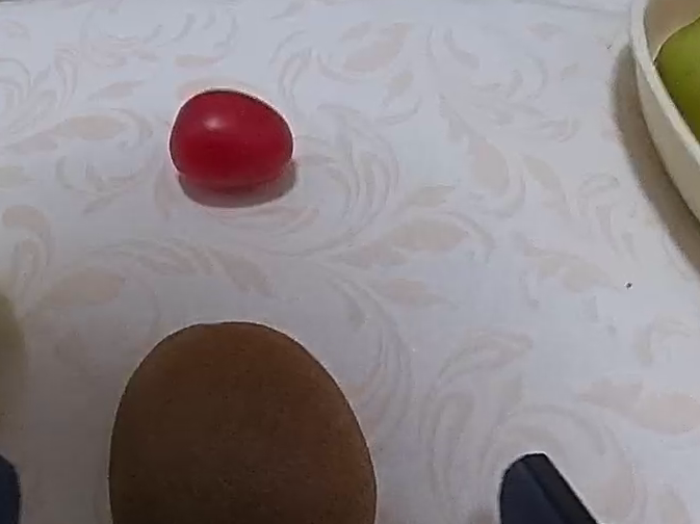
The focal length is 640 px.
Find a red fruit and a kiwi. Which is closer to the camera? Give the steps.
Red fruit: pixel (228, 143), depth ~ 17.3 cm
Kiwi: pixel (239, 453), depth ~ 11.1 cm
Comparison: 11.1 < 17.3
Answer: kiwi
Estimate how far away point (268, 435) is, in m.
0.113
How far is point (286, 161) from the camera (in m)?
0.183
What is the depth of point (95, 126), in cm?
20.3
